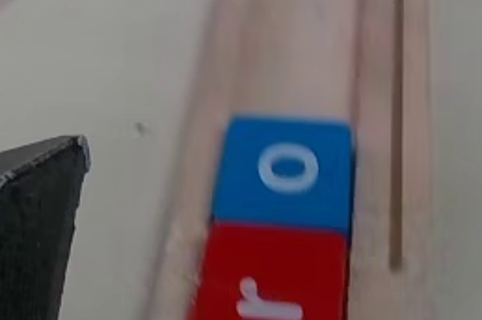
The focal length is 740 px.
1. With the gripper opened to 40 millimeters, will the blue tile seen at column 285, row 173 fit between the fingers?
Yes.
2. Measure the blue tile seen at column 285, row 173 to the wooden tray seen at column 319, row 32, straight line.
My estimate is 54 millimeters.
